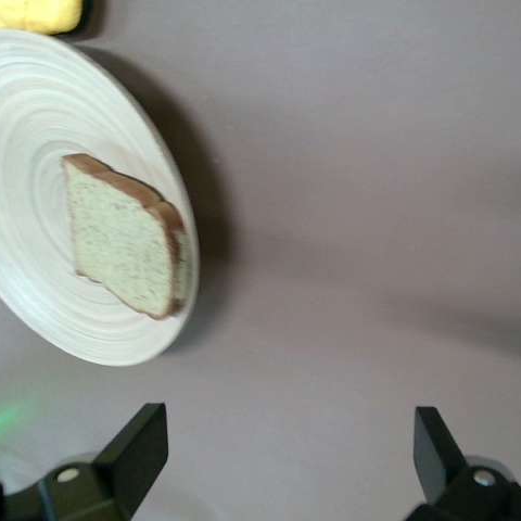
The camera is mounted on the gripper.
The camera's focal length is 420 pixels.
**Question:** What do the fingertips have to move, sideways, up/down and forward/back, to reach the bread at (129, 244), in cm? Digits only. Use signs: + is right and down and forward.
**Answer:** -13.9, -5.4, 17.5

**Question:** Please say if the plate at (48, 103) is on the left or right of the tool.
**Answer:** left

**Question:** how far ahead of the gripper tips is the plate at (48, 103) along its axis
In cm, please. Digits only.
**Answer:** 19.7

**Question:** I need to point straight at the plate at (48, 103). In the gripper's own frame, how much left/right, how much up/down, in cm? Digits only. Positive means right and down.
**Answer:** -21.0, -16.7

